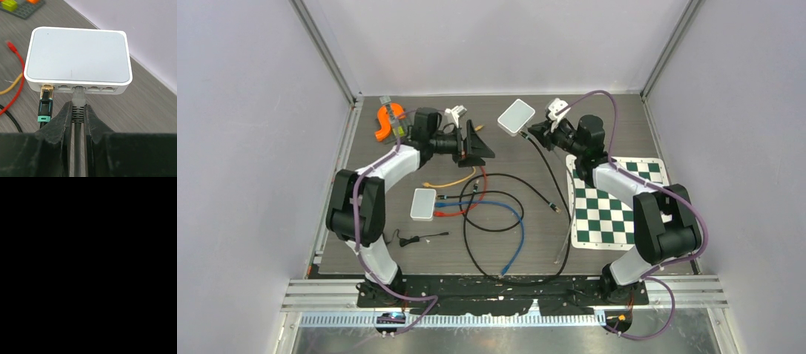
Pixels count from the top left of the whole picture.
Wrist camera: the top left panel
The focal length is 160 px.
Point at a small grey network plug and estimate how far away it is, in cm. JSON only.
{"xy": [78, 99], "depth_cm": 14.6}
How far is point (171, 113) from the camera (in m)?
0.394
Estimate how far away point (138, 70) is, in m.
0.456
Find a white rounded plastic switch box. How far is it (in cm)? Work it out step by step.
Pixel: (77, 55)
Endpoints: (26, 58), (130, 63)
Size in pixels = √((130 − 26)² + (63 − 58)²) = 104 px
Physical size ≈ 10.2 cm
Distance from the camera = focal length × physical size ÷ size in pixels = 160 × 10.2 ÷ 104 = 15.7 cm
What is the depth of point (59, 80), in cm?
14.7
